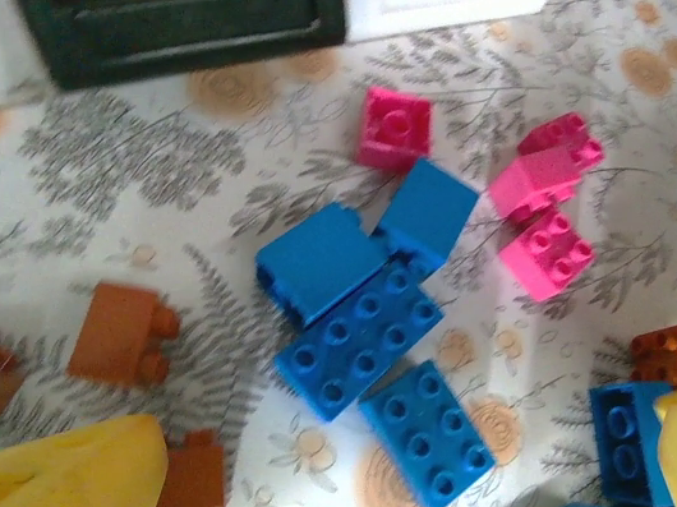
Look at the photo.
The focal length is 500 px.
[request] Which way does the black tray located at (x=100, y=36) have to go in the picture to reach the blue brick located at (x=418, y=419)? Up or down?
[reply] down
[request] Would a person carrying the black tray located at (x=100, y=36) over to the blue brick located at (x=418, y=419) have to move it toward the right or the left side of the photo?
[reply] right
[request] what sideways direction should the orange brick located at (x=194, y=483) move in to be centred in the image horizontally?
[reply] right
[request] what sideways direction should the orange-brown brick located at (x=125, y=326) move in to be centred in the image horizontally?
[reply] right
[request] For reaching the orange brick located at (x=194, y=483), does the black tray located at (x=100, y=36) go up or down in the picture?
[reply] down
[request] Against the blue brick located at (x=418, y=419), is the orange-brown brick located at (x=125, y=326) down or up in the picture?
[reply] up
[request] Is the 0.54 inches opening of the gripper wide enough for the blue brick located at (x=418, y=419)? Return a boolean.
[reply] false
